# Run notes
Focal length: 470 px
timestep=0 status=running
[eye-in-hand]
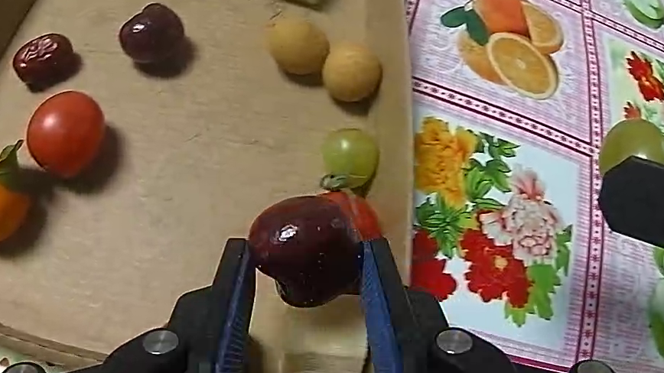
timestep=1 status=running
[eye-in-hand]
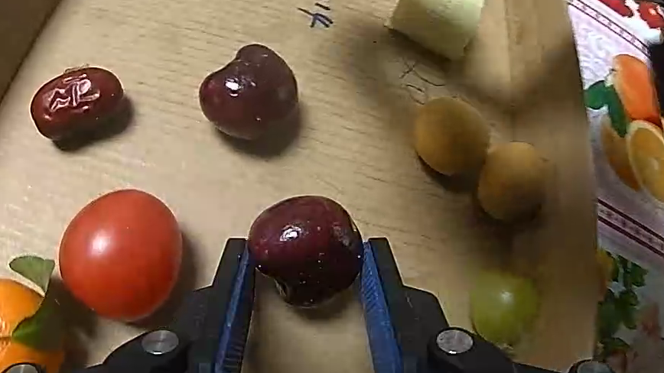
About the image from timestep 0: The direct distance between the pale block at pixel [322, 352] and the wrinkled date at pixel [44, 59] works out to 6.8 inches.
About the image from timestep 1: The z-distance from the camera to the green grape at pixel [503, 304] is 5.0 inches.
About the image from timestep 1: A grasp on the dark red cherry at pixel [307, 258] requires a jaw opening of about 1.0 inches.
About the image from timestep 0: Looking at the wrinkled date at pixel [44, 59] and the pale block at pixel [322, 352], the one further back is the wrinkled date.
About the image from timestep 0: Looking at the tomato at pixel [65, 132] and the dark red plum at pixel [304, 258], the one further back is the tomato.
